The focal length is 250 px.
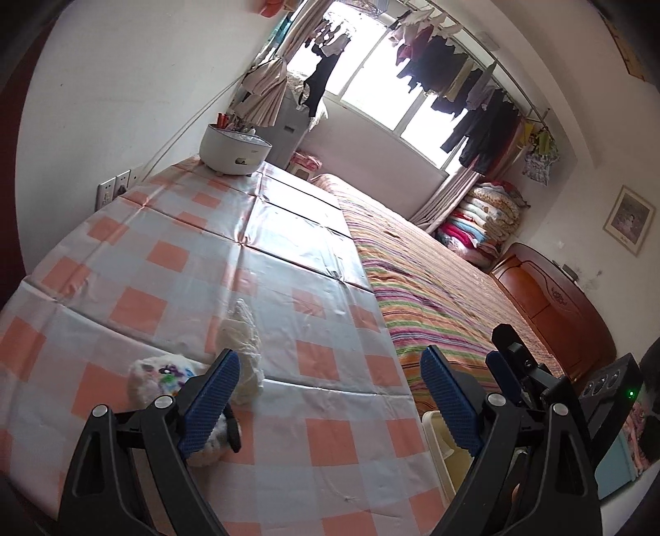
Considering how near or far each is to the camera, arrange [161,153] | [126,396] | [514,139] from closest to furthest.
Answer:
[126,396], [161,153], [514,139]

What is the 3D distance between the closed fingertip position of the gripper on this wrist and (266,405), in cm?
14.7

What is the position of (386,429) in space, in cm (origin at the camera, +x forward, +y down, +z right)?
(27.4, 18.7, 7.1)

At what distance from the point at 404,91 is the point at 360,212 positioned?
217.9 cm

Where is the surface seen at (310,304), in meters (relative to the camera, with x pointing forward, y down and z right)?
(0.399, 0.039, -0.031)

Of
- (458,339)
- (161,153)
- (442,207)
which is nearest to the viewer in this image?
(458,339)

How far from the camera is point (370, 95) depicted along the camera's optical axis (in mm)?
2165

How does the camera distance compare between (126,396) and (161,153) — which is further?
(161,153)

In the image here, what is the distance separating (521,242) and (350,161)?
2143 mm

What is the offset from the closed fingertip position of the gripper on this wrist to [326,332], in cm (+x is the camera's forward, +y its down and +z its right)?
(23.6, 4.3, -0.4)

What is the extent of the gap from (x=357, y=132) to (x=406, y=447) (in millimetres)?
2792

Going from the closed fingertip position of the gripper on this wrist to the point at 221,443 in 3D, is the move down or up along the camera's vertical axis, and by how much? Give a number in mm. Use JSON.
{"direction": "down", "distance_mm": 83}

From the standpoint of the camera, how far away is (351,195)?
4.219ft

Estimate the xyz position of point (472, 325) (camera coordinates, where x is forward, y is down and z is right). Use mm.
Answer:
(744, 154, 479)

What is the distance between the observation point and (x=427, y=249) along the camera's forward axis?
4.217 ft

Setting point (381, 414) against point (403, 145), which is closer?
point (381, 414)

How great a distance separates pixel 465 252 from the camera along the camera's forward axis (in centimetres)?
240.9

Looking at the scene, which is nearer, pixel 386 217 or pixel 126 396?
pixel 126 396

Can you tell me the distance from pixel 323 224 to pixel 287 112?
155.2cm

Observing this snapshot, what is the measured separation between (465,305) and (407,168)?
231.1 cm

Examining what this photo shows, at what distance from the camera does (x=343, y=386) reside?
0.982 feet

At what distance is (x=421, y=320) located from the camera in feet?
1.812

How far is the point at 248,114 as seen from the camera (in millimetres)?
1409

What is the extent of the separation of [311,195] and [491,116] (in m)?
2.311

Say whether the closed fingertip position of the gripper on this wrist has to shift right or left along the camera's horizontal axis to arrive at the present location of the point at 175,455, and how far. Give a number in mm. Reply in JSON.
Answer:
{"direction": "left", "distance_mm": 42}

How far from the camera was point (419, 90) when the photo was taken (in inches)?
83.24

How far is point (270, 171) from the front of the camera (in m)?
0.877
